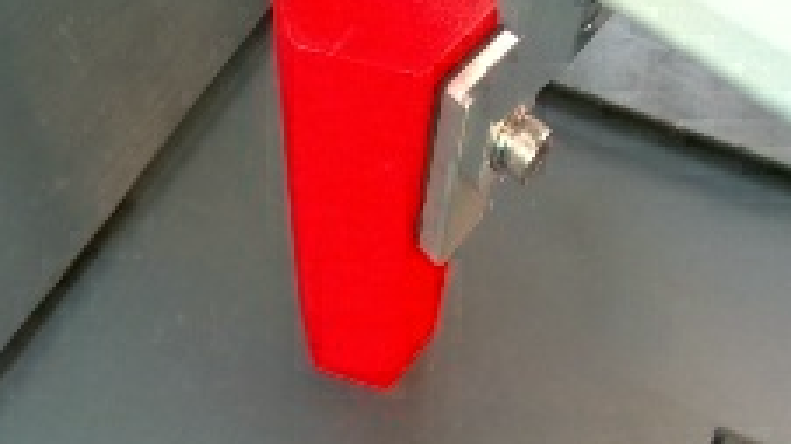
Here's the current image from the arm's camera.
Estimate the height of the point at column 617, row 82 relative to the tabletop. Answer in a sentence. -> The point at column 617, row 82 is 0.7 inches above the tabletop.
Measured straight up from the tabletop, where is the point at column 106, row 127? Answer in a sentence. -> Relative to the tabletop, the height of the point at column 106, row 127 is 0.9 inches.
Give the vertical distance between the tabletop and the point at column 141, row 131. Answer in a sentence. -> Relative to the tabletop, the height of the point at column 141, row 131 is 0.6 inches.
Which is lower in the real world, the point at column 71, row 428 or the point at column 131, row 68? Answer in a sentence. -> Of the point at column 71, row 428 and the point at column 131, row 68, the point at column 71, row 428 is lower.
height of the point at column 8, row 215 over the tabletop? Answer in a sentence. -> The point at column 8, row 215 is 1.0 inches above the tabletop.
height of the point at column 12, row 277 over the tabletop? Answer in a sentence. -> Measured up from the tabletop, the point at column 12, row 277 is at 0.7 inches.
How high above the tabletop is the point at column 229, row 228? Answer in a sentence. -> The point at column 229, row 228 is 0.0 inches above the tabletop.
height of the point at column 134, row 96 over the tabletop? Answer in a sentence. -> Relative to the tabletop, the height of the point at column 134, row 96 is 0.9 inches.
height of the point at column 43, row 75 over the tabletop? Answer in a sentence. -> Relative to the tabletop, the height of the point at column 43, row 75 is 1.6 inches.
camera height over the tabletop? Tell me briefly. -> The camera is 6.5 inches above the tabletop.
